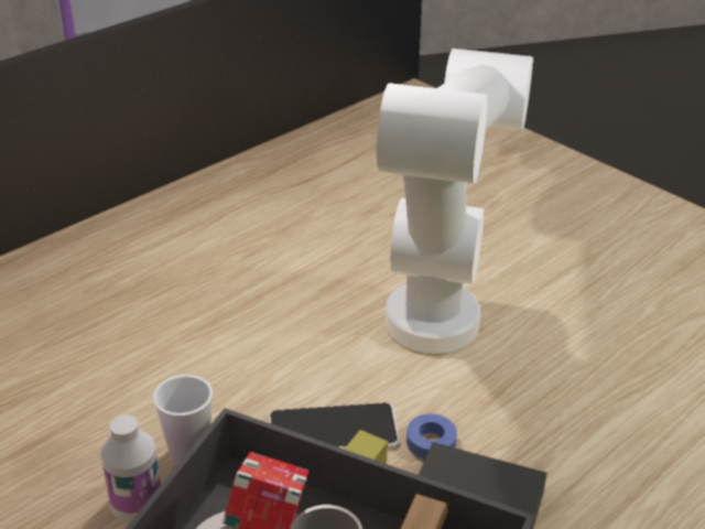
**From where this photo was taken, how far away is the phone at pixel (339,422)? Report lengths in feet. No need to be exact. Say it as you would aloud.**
four feet

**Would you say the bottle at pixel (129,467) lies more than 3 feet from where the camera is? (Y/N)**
Y

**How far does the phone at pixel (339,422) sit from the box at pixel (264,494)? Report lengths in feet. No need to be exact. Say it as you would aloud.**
one foot

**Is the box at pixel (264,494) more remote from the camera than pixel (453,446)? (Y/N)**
N

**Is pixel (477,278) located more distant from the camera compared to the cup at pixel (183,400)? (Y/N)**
Y

